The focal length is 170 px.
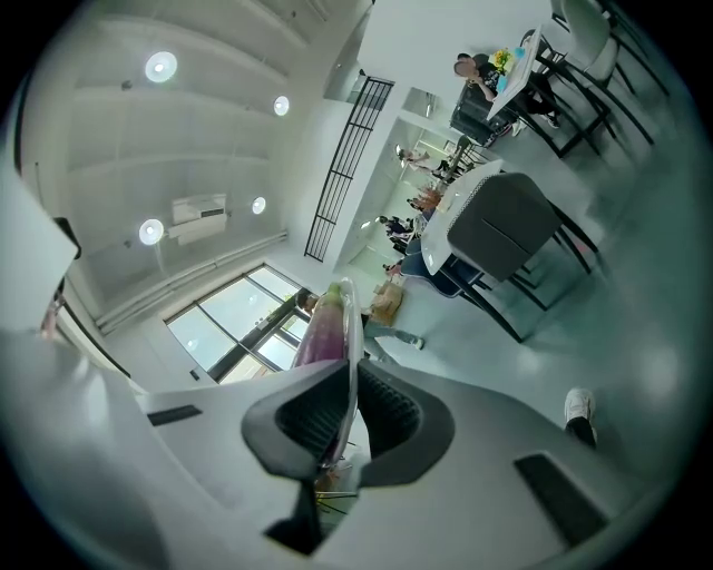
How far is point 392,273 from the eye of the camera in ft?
22.22

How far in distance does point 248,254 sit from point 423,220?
197.92 inches

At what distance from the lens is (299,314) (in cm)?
440.0

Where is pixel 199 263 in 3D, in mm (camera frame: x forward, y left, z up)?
(3394, 3951, 439)

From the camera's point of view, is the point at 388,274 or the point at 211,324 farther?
the point at 388,274

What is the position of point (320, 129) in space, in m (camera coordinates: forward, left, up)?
(3.982, 1.023, 4.524)

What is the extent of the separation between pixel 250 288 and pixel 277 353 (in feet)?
6.98

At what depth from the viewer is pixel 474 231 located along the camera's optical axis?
52.6 cm

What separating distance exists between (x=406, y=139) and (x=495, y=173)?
607.5 cm

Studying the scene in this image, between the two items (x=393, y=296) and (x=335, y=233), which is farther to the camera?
(x=335, y=233)

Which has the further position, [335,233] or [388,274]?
[388,274]

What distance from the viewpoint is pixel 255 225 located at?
5298 millimetres

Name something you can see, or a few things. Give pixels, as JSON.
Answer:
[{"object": "eggplant", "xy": [320, 330]}]

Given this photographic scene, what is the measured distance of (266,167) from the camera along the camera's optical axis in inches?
175.38

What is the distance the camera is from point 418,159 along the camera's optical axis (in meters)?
2.96

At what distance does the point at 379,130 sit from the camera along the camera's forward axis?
3606 millimetres

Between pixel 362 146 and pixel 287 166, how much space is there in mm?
2506

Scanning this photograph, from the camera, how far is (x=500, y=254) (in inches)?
21.60
